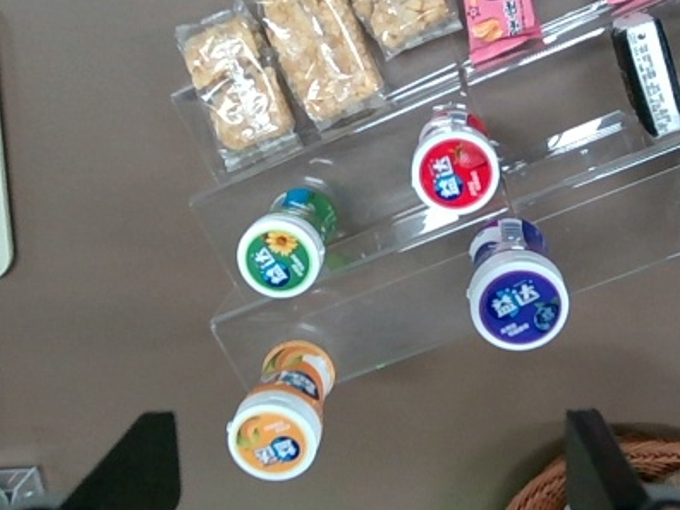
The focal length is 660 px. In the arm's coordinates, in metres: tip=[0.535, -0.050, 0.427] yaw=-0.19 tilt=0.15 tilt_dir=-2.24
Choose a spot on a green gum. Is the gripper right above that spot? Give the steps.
Green gum: pixel (280, 255)
Going straight down, the gripper lands at: (435, 164)
Error right in the image: about -0.102 m
Error up in the image: about -0.059 m
Image right, in the arm's axes = (cos(yaw), sin(yaw)) = (cos(-0.19), sin(-0.19)) = (0.982, -0.189)
Image up, in the arm's axes = (-sin(yaw), cos(yaw)) = (0.189, 0.982)
Move = error right * image right + error up * image up = -0.102 * (0.982, -0.189) + (-0.059) * (0.189, 0.982) = (-0.111, -0.039) m
New position = tip + move = (0.535, -0.050) + (-0.111, -0.039) = (0.424, -0.089) m
Distance to move = sqrt((-0.111)^2 + (-0.039)^2) = 0.118 m
Lined up (within 0.02 m)? 0.118 >= 0.02, so no
